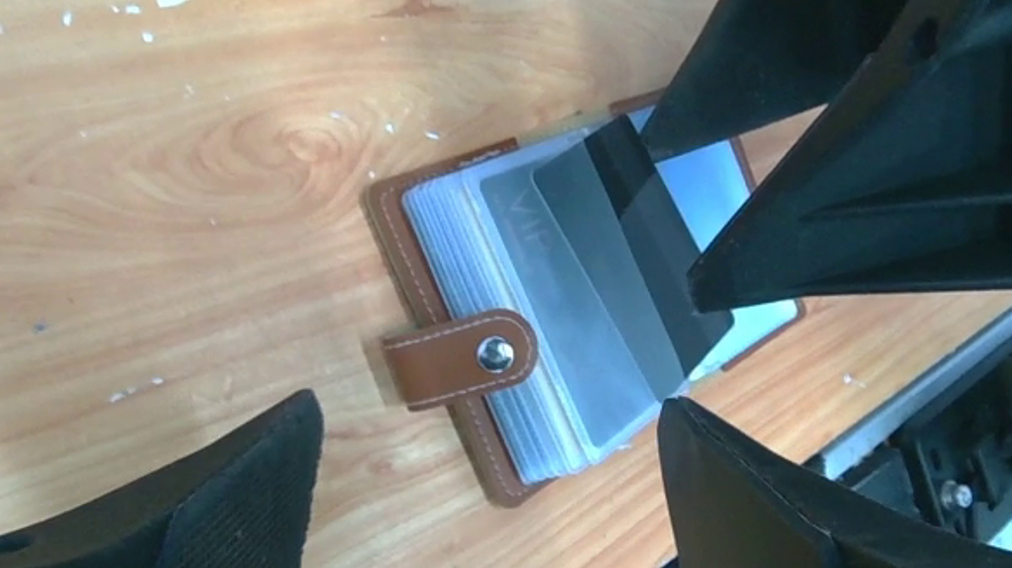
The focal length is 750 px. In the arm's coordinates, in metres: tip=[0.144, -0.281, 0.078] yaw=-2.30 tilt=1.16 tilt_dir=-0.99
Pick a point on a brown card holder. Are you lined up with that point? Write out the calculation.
Brown card holder: at (442, 380)
Where the gripper would land, going straight down: (362, 427)
Error right in the picture ≈ 0.015 m
Error up in the picture ≈ 0.013 m
Picture right, in the arm's axes = (cos(yaw), sin(yaw)) = (cos(-2.30), sin(-2.30)) = (-0.666, -0.746)
Picture up, in the arm's axes = (-sin(yaw), cos(yaw)) = (0.746, -0.666)
Move = error right × picture right + error up × picture up = 0.015 × (-0.666, -0.746) + 0.013 × (0.746, -0.666) = (0.000, -0.020) m
Target = tip + move = (0.144, -0.281) + (0.000, -0.020) = (0.144, -0.301) m
Distance to move = √(0.000² + (-0.020)²) = 0.02000 m
Lined up (within 0.02 m)? 0.02000 ≥ 0.02, so no
